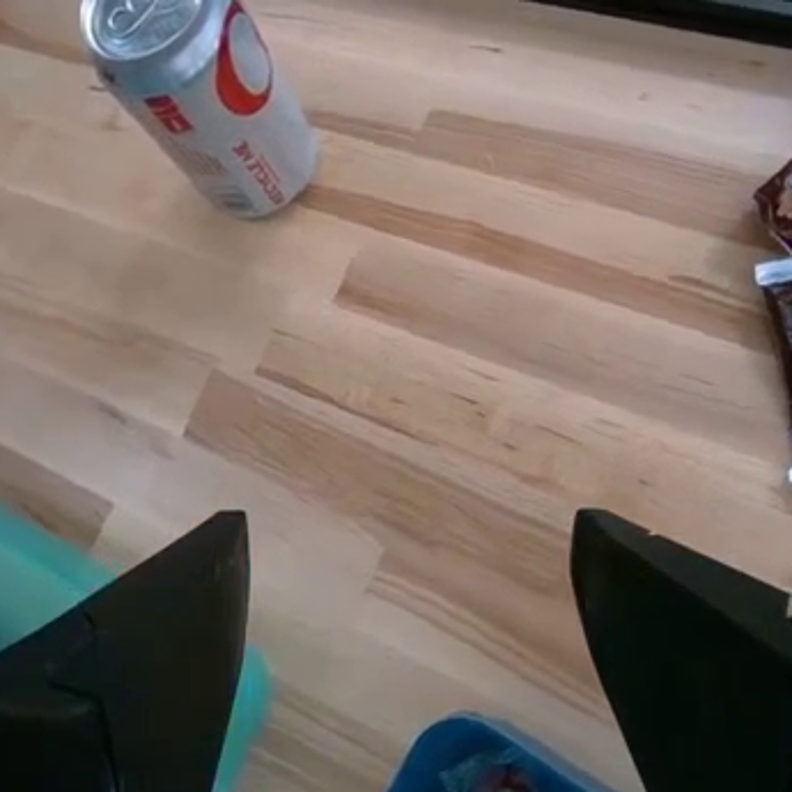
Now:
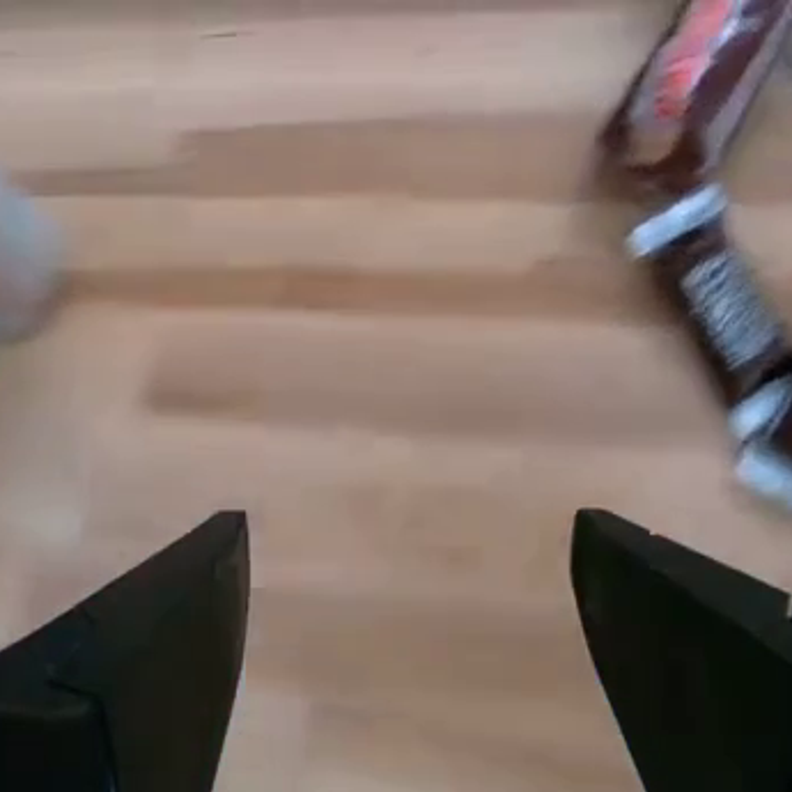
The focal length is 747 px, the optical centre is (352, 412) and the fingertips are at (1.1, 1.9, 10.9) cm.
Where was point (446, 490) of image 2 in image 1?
[542, 422]
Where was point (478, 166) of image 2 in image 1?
[651, 191]
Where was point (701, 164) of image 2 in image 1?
out of view
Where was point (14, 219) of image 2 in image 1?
[299, 128]
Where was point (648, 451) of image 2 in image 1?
[717, 438]
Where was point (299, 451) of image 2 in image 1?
[436, 360]
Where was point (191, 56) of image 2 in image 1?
[458, 57]
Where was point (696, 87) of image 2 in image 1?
out of view
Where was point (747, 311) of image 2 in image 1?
out of view
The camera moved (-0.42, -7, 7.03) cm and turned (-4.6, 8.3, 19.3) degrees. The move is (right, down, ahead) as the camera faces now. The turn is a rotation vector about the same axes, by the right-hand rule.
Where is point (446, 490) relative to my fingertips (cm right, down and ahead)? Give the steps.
Match in image 1: (542, 422)
Lens distortion: small
Corrected for the turn = (542, 422) rotated by (4.6, -8.3, -19.3) degrees = (416, 319)
Shift in y = 319 − 490 = -171 px
Pixels from centre = 319 − 412 = -93 px
Depth = (focal length × move down − pixels from centre × move ahead) ÷ shift = (747 × (-7) − (-93) × 7.03) ÷ (-171) = (-5229 − (-653.79)) ÷ (-171) = -4575.21 ÷ (-171) = 26.8 cm
Right of the camera = (x − centre x) × depth ÷ focal length = (446 − 352) × 26.8 ÷ 747 = 3.4 cm
Down from the camera = (y − centre y) × depth ÷ focal length = (490 − 412) × 26.8 ÷ 747 = 2.8 cm
From the fingertips = (right, down, depth) − fingertips = (3.4, 2.8, 26.8) − (1.1, 1.9, 10.9) = (2.3, 0.9, 15.9) cm
Would closing now pinch that exact spot? no
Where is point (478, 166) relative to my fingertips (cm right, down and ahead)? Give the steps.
Match in image 1: (651, 191)
Lens distortion: small
Corrected for the turn = (651, 191) rotated by (4.6, -8.3, -19.3) degrees = (443, 66)
Shift in y = 66 − 166 = -100 px
Pixels from centre = 66 − 412 = -346 px
Depth = (focal length × move down − pixels from centre × move ahead) ÷ shift = (747 × (-7) − (-346) × 7.03) ÷ (-100) = (-5229 − (-2432.38)) ÷ (-100) = -2796.62 ÷ (-100) = 28.0 cm
Right of the camera = (x − centre x) × depth ÷ focal length = (478 − 352) × 28.0 ÷ 747 = 4.7 cm
Down from the camera = (y − centre y) × depth ÷ focal length = (166 − 412) × 28.0 ÷ 747 = -9.2 cm
From the fingertips = (right, down, depth) − fingertips = (4.7, -9.2, 28.0) − (1.1, 1.9, 10.9) = (3.6, -11.1, 17.1) cm
Would closing now pinch that exact spot? no
